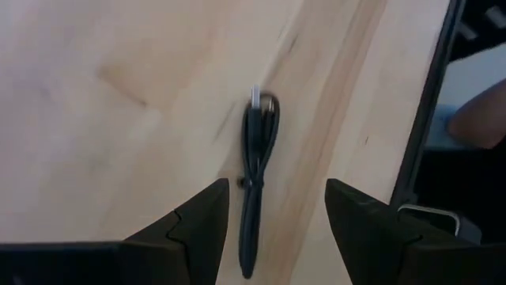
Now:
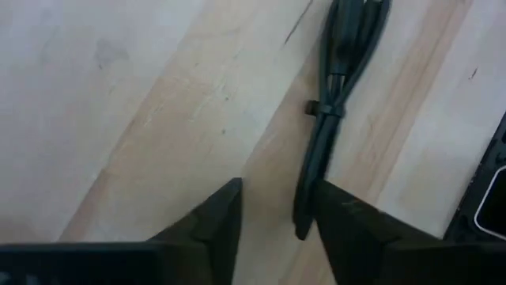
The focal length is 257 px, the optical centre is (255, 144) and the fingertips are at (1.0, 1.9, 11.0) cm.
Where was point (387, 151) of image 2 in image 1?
[305, 205]
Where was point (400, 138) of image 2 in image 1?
[313, 196]
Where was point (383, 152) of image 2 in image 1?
[302, 205]
